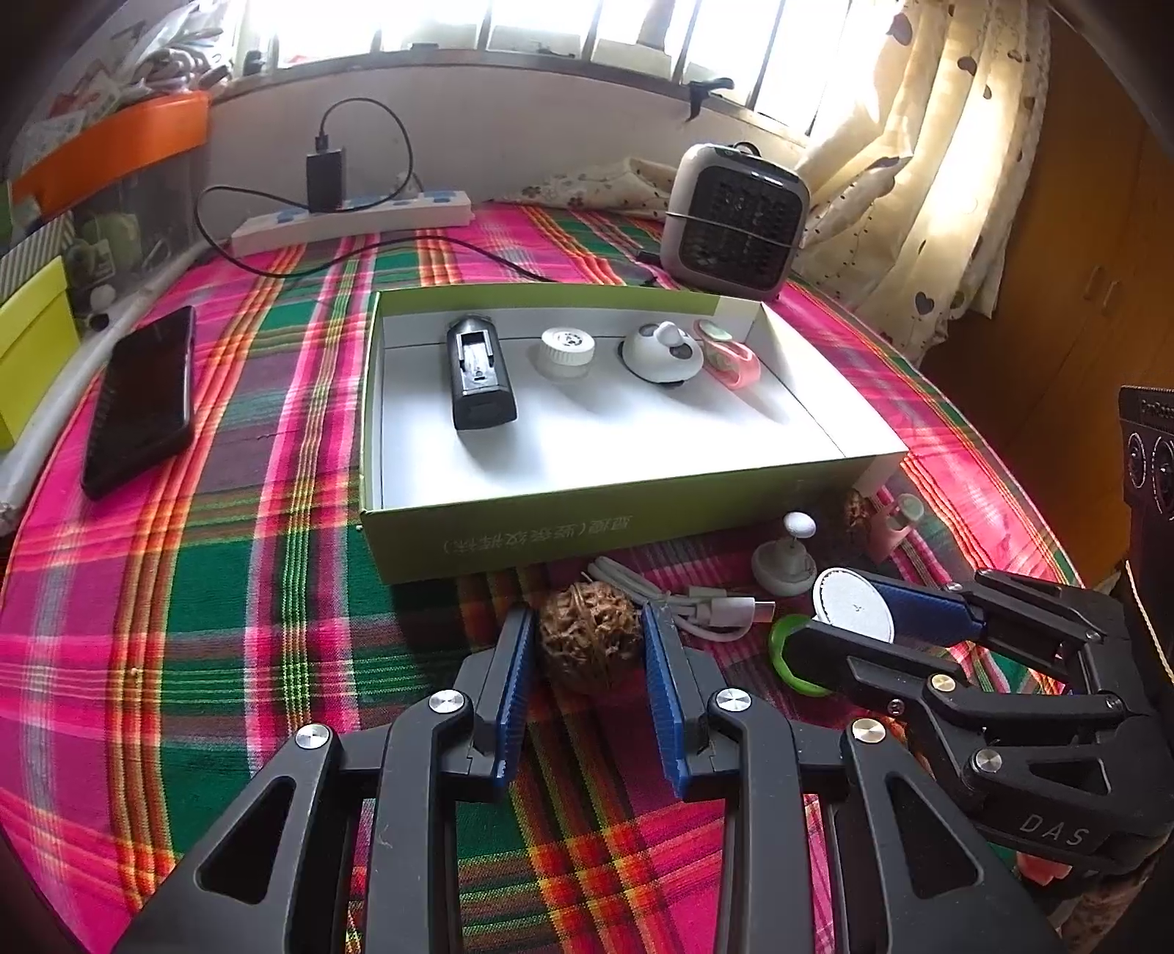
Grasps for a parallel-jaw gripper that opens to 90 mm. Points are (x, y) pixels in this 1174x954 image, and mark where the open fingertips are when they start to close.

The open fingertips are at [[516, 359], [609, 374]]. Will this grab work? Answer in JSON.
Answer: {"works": true}

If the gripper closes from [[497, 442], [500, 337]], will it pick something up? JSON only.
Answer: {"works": false, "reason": "blocked"}

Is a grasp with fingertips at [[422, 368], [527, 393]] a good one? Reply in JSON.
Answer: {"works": true}

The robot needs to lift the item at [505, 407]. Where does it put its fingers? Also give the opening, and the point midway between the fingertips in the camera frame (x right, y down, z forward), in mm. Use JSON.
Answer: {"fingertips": [[425, 385], [522, 376]], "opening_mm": 47, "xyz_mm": [-52, -56, 201]}

